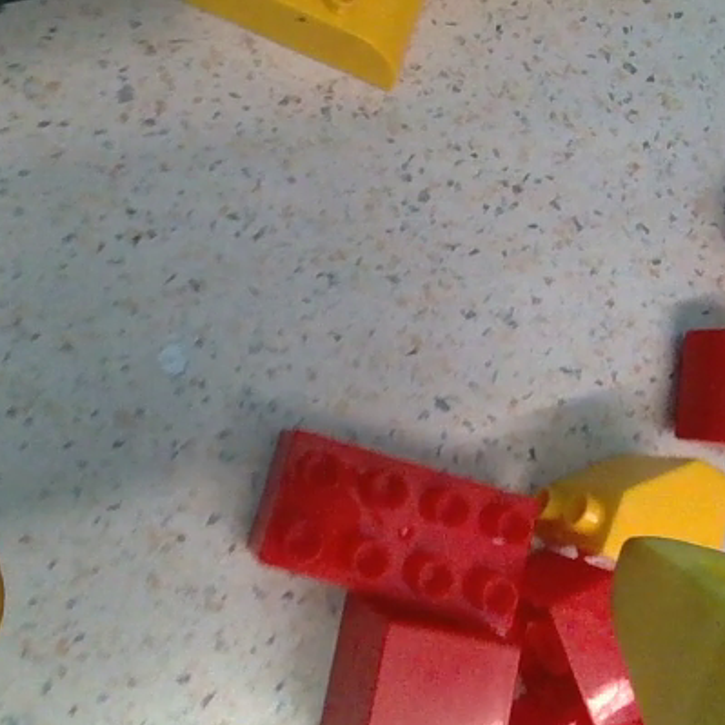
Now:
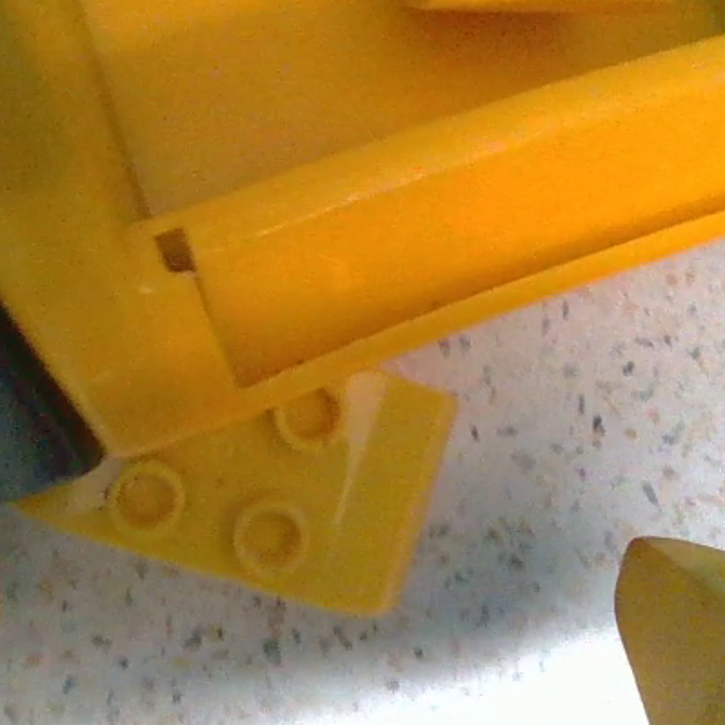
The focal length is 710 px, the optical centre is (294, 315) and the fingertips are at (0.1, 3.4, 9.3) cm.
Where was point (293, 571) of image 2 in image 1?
[351, 5]
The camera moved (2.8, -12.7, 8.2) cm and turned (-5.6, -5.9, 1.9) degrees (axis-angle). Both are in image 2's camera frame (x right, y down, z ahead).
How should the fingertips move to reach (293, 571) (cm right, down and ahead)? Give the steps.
Same point in image 1: (351, 5)
Lens distortion: small
Without the rotation = (351, 5) rotated by (5.6, 5.9, -1.9) degrees = (418, -90)
Disparity in y = -90 - 571 = -661 px
Pixels from centre = -90 - 315 = -405 px
Depth = (focal length * move down - pixels from centre * move ahead) / disparity = (710 * (-12.7) - (-405) * 8.2) / (-661) = (-9017 - (-3321)) / (-661) = -5696 / (-661) = 8.6 cm
Right of the camera = (x - centre x) * depth / focal length = (293 - 294) * 8.6 / 710 = 0.0 cm
Down from the camera = (y - centre y) * depth / focal length = (571 - 315) * 8.6 / 710 = 3.1 cm
From the fingertips = (right, down, depth) - fingertips = (0.0, 3.1, 8.6) - (0.1, 3.4, 9.3) = (-0.1, -0.3, -0.7) cm
Is that point where the fingertips would close? yes
